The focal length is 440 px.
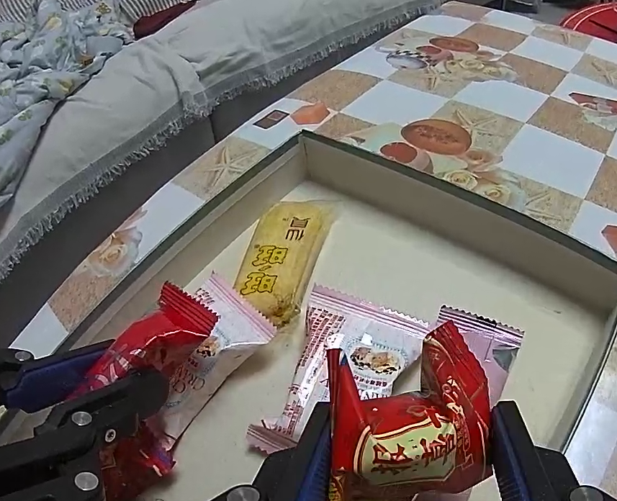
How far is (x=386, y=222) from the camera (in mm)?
250

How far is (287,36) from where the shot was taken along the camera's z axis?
0.98 metres

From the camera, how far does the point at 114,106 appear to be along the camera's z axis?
2.613ft

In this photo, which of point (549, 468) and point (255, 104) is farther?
point (255, 104)

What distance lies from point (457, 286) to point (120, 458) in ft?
0.58

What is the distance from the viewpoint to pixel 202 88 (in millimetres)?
898

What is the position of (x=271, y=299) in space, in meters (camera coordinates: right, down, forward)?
(-0.018, 0.022, 0.208)

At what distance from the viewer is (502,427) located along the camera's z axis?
86 mm

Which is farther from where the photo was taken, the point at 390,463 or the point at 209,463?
the point at 209,463

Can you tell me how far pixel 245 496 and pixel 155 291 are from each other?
0.18 meters

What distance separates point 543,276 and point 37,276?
2.932 ft

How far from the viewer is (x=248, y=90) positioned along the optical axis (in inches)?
38.61

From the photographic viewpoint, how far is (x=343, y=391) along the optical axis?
98mm

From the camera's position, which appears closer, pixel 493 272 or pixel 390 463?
pixel 390 463

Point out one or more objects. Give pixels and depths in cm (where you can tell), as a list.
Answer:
- yellow packet (284, 268): 21.9 cm
- box (599, 326)

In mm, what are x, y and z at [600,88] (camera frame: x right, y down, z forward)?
(255, -160, 324)

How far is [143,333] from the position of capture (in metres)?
0.16

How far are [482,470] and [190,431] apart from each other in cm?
13.9
